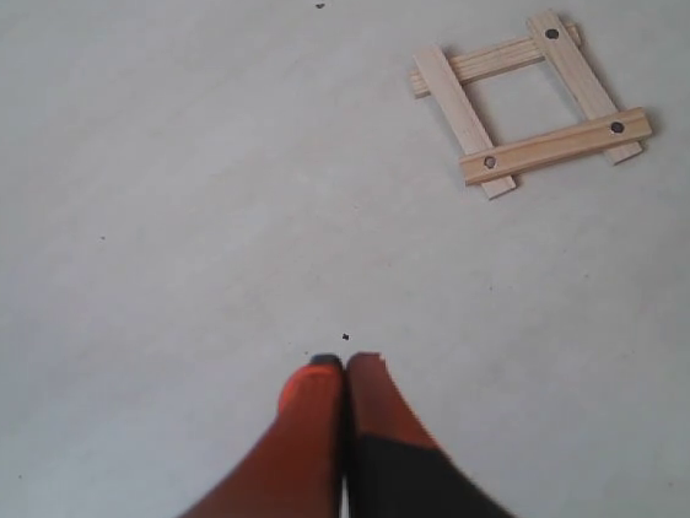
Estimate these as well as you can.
[request] What is the distance between the camera and the spot at pixel (x=688, y=228)?
1. 61cm 2. 35cm 3. 106cm
[reply] 2
[request] Camera distance of the spot at pixel (x=328, y=431)?
1. 9cm 2. 17cm
[reply] 1
[request] distance camera the spot at pixel (x=538, y=77)
1. 13cm 2. 23cm 3. 39cm 4. 67cm
[reply] 3
[request] Checking: how far is the spot at pixel (x=93, y=454) from my camera right now?
1. 36cm 2. 77cm
[reply] 1
[request] What depth does the camera see the spot at pixel (x=269, y=332) at?
1. 37cm 2. 57cm
[reply] 1
[request] What is the depth value of the spot at pixel (x=140, y=514)?
1. 18cm 2. 35cm 3. 67cm 4. 130cm
[reply] 2
